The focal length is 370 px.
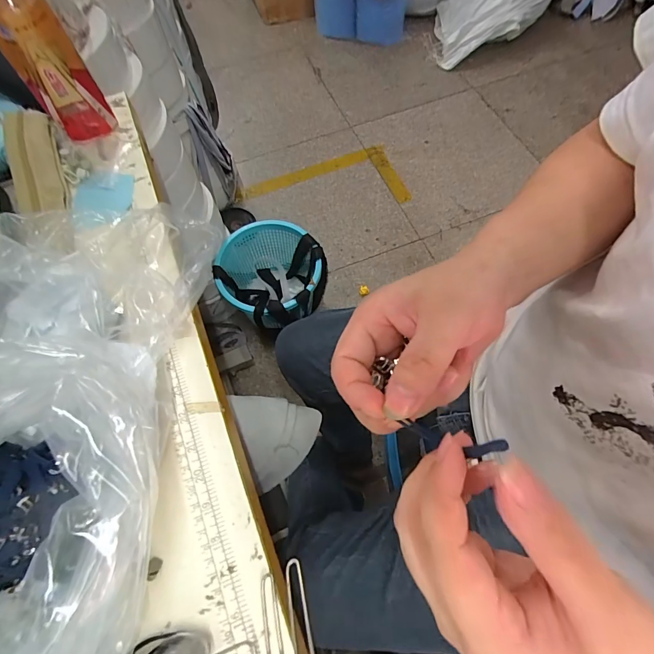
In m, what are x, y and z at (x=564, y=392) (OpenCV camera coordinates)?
(0.184, 0.051, 0.290)

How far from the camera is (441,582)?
0.502ft

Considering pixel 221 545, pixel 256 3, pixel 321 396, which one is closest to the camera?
pixel 221 545

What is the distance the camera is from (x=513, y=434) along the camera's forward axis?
1.141 feet

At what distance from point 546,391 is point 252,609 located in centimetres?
28.5

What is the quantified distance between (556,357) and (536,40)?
75.87 inches

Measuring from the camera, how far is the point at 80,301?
12.18 inches

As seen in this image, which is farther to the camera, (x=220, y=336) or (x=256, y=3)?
(x=256, y=3)

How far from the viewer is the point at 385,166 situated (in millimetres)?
1334

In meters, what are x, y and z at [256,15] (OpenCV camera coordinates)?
(-0.289, -1.261, 1.467)

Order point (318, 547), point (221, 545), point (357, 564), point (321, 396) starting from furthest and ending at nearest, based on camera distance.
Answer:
point (321, 396)
point (318, 547)
point (357, 564)
point (221, 545)

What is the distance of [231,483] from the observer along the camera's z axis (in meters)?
0.30

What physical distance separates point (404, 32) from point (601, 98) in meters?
0.85

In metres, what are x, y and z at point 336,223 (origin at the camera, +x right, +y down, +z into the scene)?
(0.030, -0.355, 1.246)

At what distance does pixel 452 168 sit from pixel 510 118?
0.37m

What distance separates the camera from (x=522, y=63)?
1532mm

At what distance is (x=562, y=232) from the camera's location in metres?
0.29

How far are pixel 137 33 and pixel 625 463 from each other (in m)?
0.99

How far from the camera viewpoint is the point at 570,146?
1.062 ft

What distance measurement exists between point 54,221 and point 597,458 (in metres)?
0.46

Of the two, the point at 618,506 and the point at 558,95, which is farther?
the point at 558,95

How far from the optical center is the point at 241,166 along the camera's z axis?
1335 millimetres

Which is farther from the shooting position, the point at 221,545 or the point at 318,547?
the point at 318,547
